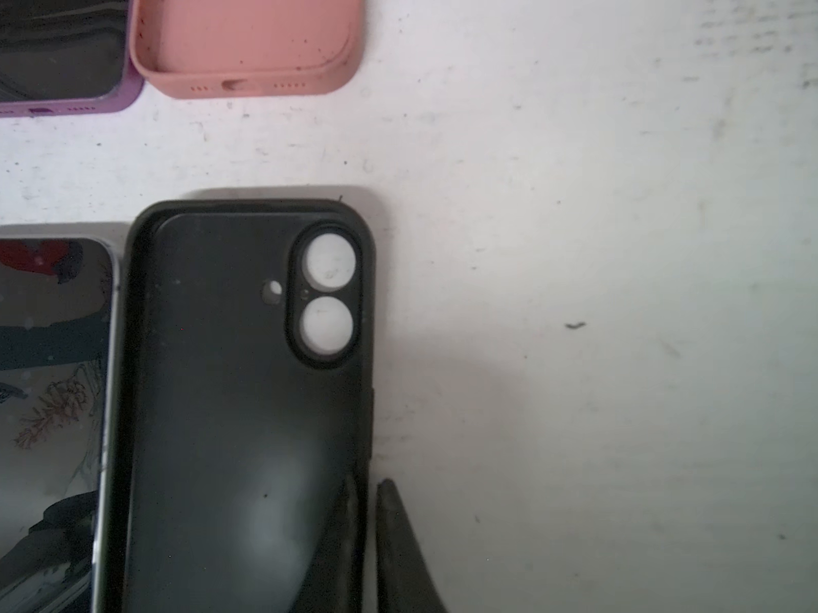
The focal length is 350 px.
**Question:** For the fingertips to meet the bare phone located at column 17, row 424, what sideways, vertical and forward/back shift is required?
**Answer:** 0.107 m left, 0.008 m up, 0.018 m forward.

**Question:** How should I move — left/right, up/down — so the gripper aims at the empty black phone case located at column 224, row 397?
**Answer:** 0.042 m left, 0.016 m up.

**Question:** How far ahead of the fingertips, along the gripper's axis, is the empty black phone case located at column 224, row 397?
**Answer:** 0.020 m.

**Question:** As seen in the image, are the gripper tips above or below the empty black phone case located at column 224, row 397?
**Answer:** Below.

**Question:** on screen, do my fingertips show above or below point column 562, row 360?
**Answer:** Below.

